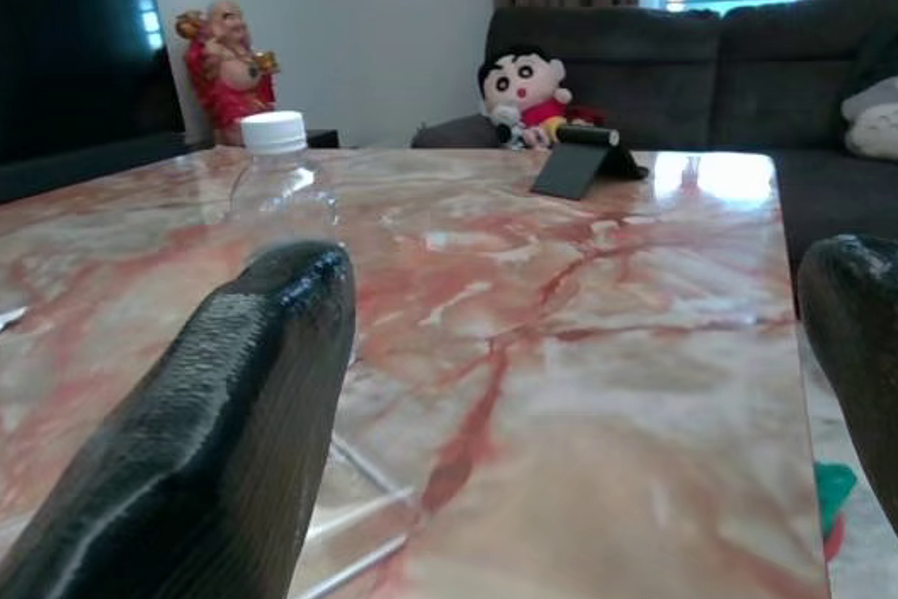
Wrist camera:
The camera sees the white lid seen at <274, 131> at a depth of 319 millimeters.
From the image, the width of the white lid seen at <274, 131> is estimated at 19 millimeters.
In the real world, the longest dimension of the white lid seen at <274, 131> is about 27 millimeters.
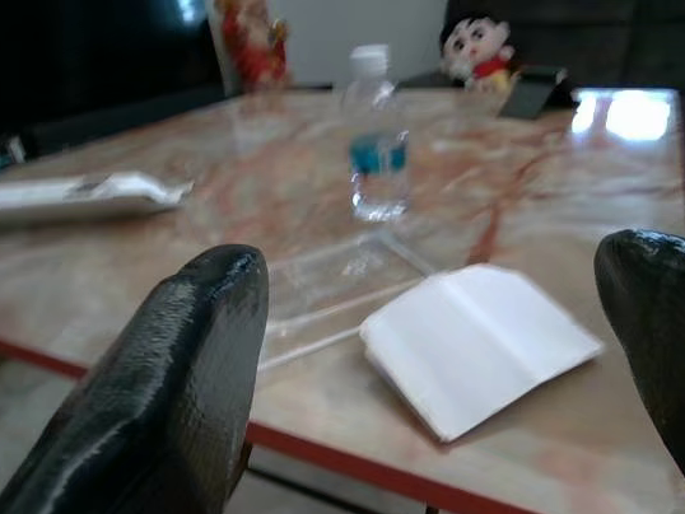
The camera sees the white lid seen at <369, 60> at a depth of 394 millimeters.
